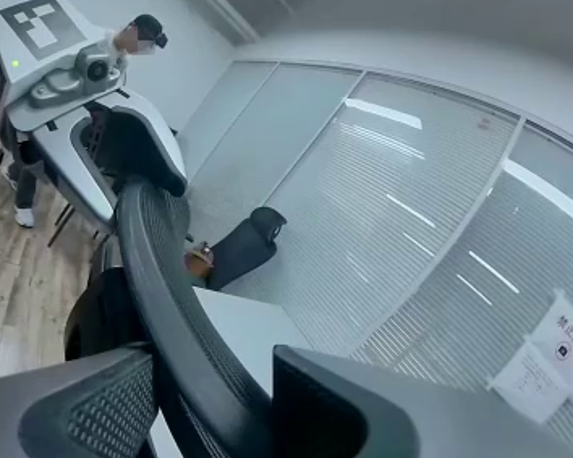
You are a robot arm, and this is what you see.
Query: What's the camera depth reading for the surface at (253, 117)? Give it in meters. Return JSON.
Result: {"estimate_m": 2.27}
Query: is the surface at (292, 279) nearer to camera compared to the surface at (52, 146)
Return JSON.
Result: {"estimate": false}
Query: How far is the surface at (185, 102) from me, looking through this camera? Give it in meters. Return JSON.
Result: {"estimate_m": 2.99}
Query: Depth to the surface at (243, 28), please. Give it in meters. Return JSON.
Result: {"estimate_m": 2.73}
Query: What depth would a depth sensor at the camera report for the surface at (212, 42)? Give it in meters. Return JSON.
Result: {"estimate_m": 2.85}
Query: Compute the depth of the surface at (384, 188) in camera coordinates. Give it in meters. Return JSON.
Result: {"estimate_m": 1.39}
